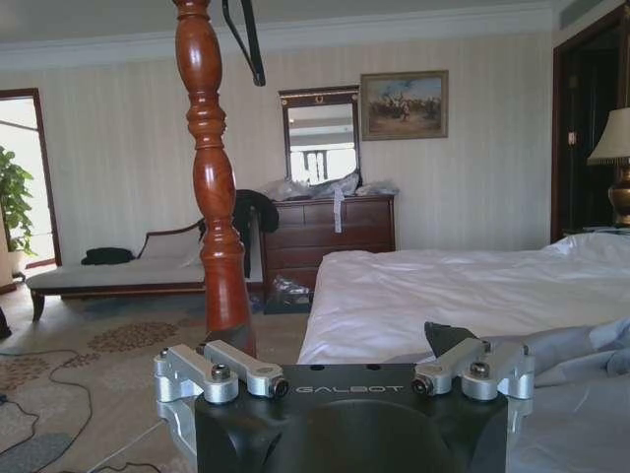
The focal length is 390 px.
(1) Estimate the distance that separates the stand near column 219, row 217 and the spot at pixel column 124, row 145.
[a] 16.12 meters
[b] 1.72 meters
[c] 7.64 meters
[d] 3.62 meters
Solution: d
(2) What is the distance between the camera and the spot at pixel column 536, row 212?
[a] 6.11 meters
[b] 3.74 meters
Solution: b
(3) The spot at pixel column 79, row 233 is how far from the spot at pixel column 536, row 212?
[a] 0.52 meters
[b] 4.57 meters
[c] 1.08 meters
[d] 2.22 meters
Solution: b
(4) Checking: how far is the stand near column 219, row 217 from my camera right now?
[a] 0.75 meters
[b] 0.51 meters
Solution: a
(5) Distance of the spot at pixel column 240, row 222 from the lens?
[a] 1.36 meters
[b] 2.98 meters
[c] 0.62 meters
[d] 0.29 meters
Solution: b
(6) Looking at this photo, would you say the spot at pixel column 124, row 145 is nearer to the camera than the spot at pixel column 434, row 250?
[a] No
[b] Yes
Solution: a
